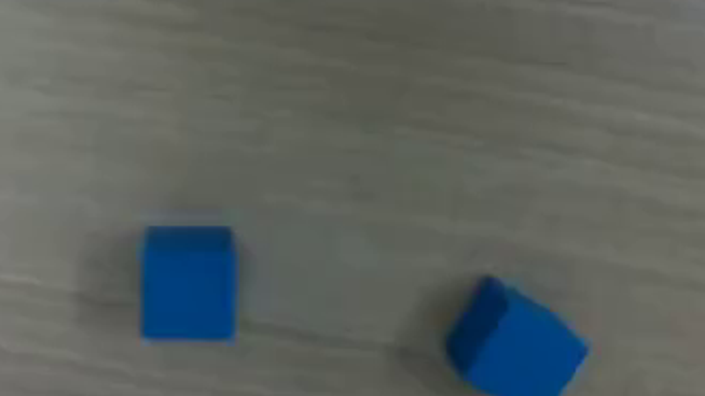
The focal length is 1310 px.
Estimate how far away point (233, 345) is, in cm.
38.3
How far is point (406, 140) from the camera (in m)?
0.37
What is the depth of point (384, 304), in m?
0.38
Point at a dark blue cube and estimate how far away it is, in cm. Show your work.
Position in the image: (184, 261)
Edges: (189, 227), (189, 338)
Span in pixels = 338 - 227 = 111 px
True span ≈ 3.2 cm
Depth = focal length · true span / span in pixels = 1310 · 3.2 / 111 = 37.8 cm
